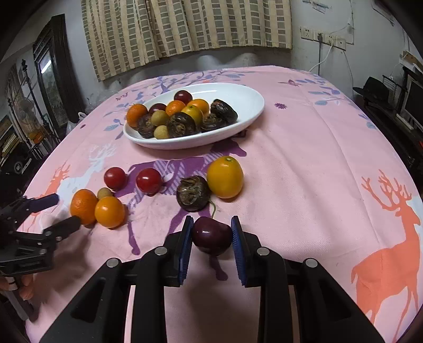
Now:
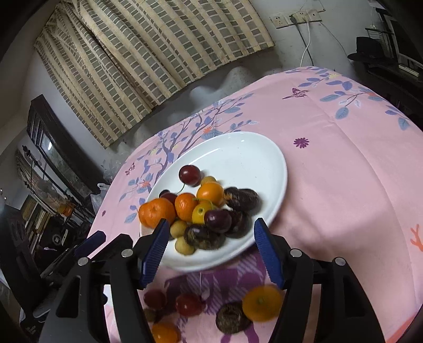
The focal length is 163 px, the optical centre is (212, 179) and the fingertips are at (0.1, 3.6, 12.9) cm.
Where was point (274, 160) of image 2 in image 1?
[256, 101]
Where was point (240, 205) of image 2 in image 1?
[223, 111]
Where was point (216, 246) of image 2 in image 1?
[191, 133]
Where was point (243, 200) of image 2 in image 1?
[226, 109]
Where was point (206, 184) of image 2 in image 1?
[197, 100]
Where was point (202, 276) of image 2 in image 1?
[169, 163]
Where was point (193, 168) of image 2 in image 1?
[188, 95]
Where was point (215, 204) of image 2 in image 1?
[201, 110]
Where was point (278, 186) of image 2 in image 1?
[253, 113]
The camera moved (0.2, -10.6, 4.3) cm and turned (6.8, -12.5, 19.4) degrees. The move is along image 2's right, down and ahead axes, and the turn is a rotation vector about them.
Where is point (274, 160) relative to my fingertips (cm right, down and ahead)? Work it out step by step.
In image 1: (256, 101)
Lens distortion: too large to triangulate
Depth ≈ 21.0 cm
Right of the camera ≈ 8.5 cm
Down from the camera ≈ -2.6 cm
Offset = (right, down, depth) − fingertips = (8.5, -2.6, 21.0) − (0.1, 3.6, 12.9) = (8.4, -6.2, 8.1) cm
Between the fingers? no
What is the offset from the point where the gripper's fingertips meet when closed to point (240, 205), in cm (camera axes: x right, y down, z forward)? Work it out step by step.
In image 1: (223, 111)
Lens distortion: too large to triangulate
Depth ≈ 17.3 cm
Right of the camera = (x − centre x) × depth ÷ focal length = (240 − 212) × 17.3 ÷ 163 = 3.0 cm
Down from the camera = (y − centre y) × depth ÷ focal length = (205 − 179) × 17.3 ÷ 163 = 2.8 cm
Offset = (right, down, depth) − fingertips = (3.0, 2.8, 17.3) − (0.1, 3.6, 12.9) = (2.9, -0.8, 4.4) cm
Between the fingers? no
